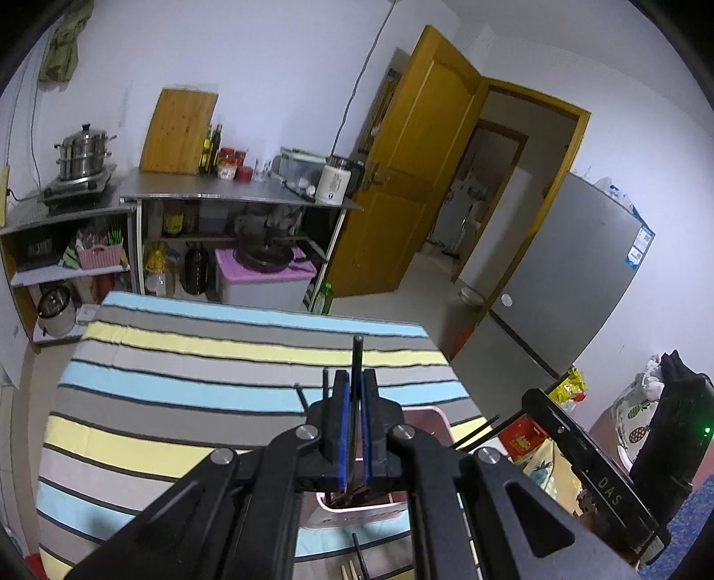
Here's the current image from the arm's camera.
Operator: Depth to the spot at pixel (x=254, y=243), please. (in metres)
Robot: 1.370 m
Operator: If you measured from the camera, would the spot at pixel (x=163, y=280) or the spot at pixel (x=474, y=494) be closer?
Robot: the spot at pixel (x=474, y=494)
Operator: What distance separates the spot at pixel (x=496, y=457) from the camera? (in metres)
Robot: 0.062 m
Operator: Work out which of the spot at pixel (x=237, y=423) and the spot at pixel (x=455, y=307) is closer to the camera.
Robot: the spot at pixel (x=237, y=423)
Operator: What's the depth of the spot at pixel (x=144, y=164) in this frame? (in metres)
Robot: 0.917 m
